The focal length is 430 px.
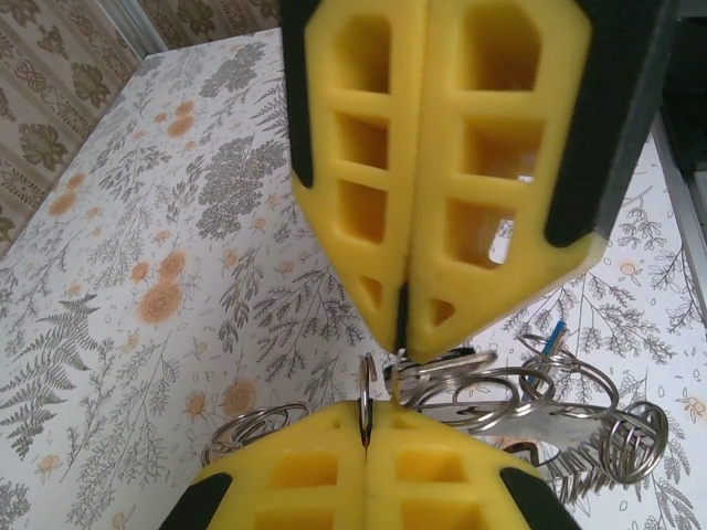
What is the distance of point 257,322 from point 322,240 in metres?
0.301

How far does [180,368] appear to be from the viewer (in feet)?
1.182

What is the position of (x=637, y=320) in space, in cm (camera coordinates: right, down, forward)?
(18.4, 3.6, 28.0)

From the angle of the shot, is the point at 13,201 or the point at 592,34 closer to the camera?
the point at 592,34

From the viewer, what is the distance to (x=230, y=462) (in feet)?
0.221

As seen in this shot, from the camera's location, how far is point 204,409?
0.333 meters

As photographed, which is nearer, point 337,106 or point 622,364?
point 337,106

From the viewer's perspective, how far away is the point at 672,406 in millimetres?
249

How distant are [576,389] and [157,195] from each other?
470mm

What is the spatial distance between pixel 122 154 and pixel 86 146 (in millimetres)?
87

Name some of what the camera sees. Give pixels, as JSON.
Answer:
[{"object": "keyring", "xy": [365, 389]}]

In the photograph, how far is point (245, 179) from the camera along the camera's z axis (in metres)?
0.476

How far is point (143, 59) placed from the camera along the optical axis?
765 mm

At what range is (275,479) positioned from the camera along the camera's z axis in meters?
0.068

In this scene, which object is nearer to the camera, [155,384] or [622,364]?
[622,364]

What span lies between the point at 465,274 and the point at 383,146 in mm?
26

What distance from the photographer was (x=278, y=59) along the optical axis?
604mm

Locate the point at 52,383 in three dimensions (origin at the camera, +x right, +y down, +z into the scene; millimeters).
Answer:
(-280, 108, 391)
